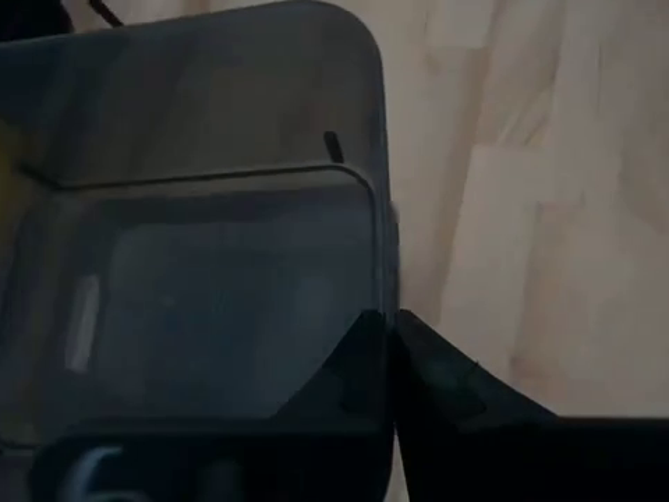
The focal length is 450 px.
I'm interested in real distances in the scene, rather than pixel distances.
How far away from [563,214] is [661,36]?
0.498 feet

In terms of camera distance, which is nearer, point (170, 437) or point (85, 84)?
point (170, 437)

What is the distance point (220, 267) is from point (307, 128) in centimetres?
7.6

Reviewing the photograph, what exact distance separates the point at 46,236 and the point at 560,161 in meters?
0.311

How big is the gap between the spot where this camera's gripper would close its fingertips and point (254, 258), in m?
0.115

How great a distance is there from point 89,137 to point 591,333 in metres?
0.286

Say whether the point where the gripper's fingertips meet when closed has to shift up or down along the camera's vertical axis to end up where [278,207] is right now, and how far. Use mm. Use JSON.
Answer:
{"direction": "up", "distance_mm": 41}

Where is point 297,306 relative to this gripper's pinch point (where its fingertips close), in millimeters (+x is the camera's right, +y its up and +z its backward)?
(-30, -4, -92)

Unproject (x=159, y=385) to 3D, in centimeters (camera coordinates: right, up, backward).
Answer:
(-8.0, -6.1, -20.7)

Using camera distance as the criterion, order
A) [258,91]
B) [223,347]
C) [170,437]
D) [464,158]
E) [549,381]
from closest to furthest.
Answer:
[170,437], [258,91], [223,347], [549,381], [464,158]

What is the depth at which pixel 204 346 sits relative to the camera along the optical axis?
0.207 m

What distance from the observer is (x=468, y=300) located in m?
0.285

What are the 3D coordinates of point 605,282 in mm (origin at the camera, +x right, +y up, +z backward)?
(166, -19, -269)

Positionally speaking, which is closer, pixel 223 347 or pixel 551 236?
pixel 223 347

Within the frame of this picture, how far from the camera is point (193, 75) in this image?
0.166 metres

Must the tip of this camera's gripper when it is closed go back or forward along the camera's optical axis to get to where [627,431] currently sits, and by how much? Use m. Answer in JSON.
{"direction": "back", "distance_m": 0.075}

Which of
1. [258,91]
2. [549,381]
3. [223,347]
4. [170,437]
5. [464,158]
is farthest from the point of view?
[464,158]

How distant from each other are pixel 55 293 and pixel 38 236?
3.2cm

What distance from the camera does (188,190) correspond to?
22.5 centimetres

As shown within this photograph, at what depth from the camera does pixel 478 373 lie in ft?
0.236

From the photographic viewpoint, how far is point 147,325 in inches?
8.48

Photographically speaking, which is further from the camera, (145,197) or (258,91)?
(145,197)

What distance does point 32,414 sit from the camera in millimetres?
216

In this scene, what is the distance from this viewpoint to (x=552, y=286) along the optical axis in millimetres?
276

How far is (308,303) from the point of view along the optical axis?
0.658 feet

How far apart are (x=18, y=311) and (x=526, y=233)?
29.2 cm

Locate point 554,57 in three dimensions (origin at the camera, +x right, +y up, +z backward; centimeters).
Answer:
(16.0, 14.0, -32.2)
